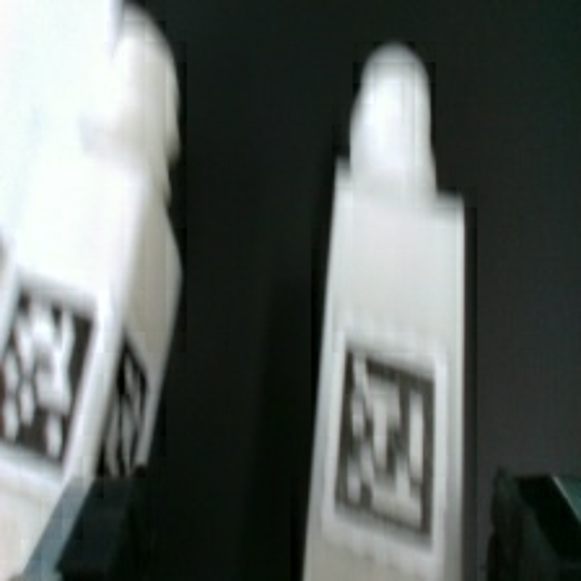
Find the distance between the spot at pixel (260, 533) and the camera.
10.7 cm
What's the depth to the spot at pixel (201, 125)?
12.9 cm
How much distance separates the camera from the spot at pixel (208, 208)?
12.4 cm
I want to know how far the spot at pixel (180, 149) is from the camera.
12.7 cm
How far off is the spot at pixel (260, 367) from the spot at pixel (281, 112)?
4.7 cm
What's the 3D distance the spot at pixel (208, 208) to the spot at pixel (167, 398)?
3.4 cm
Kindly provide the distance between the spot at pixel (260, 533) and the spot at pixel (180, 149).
6.9 cm
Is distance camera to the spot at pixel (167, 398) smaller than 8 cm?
no
